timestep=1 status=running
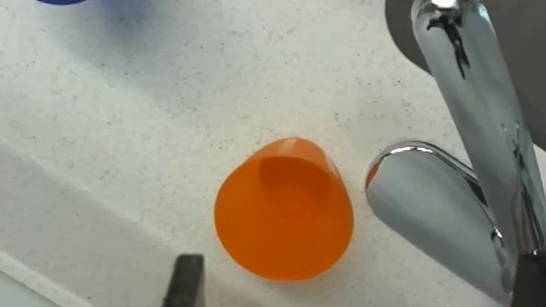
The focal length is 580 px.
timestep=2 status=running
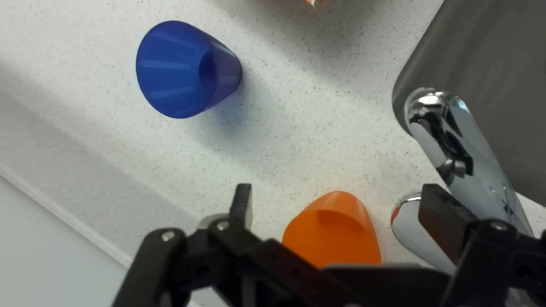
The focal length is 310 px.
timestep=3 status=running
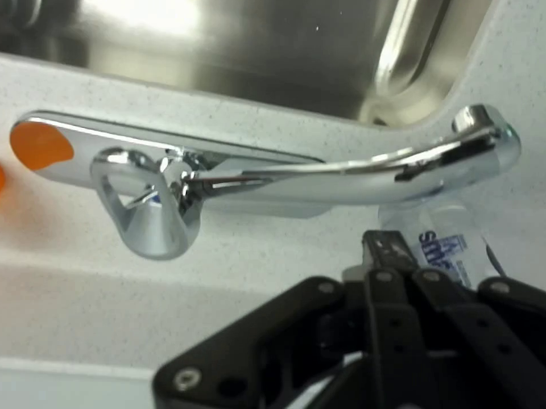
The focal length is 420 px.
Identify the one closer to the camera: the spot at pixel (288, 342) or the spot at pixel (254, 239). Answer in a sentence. Of the spot at pixel (288, 342) and the spot at pixel (254, 239), the camera is closer to the spot at pixel (288, 342).
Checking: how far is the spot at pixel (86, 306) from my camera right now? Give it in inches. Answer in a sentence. Seen from the camera, the spot at pixel (86, 306) lies at a depth of 15.5in.
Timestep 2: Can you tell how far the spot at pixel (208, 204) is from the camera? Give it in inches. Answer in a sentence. The photo places the spot at pixel (208, 204) at a depth of 14.6in.
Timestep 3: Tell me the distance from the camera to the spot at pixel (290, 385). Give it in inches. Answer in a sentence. In camera coordinates, the spot at pixel (290, 385) has a depth of 4.3in.
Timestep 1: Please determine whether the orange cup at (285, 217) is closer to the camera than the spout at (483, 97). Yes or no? no
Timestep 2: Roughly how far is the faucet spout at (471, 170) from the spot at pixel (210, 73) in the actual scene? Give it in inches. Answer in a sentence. From the faucet spout at (471, 170) to the spot at pixel (210, 73) it is 10.3in.
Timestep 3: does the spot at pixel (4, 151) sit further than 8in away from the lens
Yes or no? yes
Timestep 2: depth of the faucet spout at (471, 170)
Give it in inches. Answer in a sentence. Along the camera's viewing axis, the faucet spout at (471, 170) is 5.9in out.
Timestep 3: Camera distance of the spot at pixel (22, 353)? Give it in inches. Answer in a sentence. The estimated depth of the spot at pixel (22, 353) from the camera is 13.8in.
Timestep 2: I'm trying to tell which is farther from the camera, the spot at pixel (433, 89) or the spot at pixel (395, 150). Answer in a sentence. Checking the spot at pixel (433, 89) against the spot at pixel (395, 150), the farther from the camera turns out to be the spot at pixel (395, 150).
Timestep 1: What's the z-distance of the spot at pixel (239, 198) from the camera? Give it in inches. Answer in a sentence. Looking through the camera, the spot at pixel (239, 198) is about 13.5in away.
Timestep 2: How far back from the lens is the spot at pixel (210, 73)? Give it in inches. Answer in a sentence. The photo places the spot at pixel (210, 73) at a depth of 13.1in.
